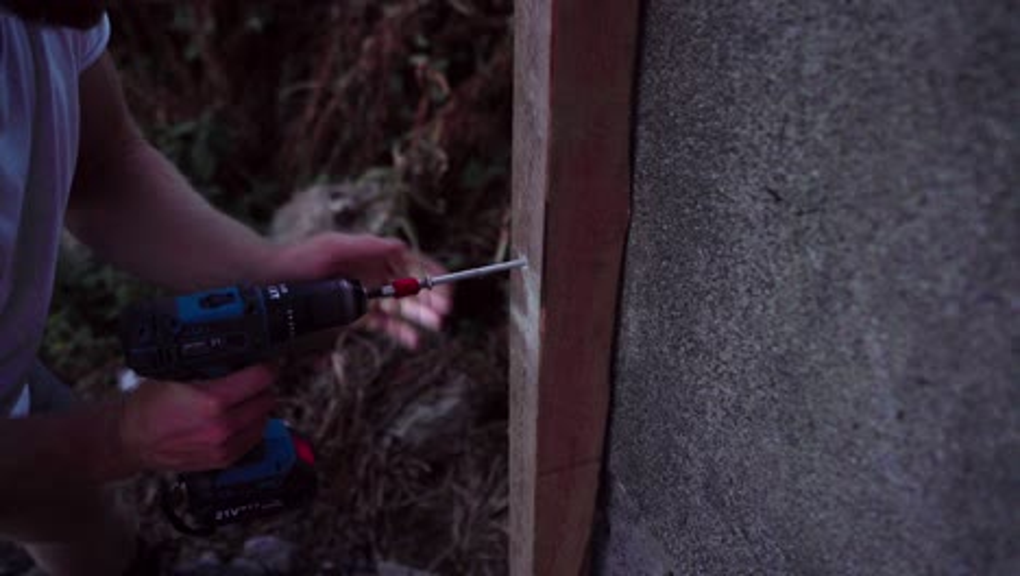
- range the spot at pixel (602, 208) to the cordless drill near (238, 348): 0.31 meters
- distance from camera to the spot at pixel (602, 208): 0.91 meters
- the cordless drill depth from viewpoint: 0.96 meters
